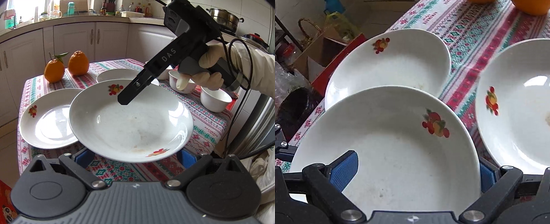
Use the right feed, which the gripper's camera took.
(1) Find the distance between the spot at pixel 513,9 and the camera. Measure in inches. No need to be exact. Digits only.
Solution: 12
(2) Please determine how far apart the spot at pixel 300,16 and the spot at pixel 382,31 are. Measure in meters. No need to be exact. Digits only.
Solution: 0.76
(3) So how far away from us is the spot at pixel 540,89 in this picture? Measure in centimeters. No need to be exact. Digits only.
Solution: 22
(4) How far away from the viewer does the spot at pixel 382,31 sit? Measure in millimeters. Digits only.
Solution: 1438
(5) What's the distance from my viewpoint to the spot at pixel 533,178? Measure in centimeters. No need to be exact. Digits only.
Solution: 8
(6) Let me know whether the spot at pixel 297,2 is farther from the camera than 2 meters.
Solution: No.
